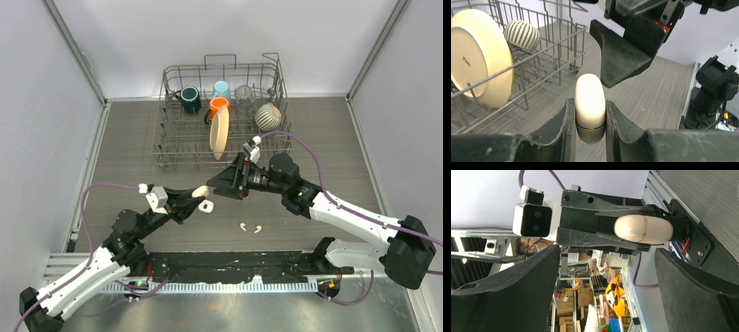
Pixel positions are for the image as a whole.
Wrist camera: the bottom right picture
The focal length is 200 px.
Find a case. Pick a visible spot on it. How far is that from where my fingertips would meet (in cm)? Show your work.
Where the fingertips would meet: pixel (606, 250), depth ≈ 14.9 cm
Case: pixel (643, 229), depth ≈ 15.5 cm
Forward = object depth − fingertip depth = 15.5 − 14.9 = 0.6 cm
Right of the fingertips ≈ 2.9 cm
Down from the fingertips ≈ -1.5 cm
Distance = √(forward² + right² + down²) = √(0.6² + 2.9² + (-1.5)²) = 3.3 cm
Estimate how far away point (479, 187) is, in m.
0.65
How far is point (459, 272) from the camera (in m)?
3.31
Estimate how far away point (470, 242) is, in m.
3.26
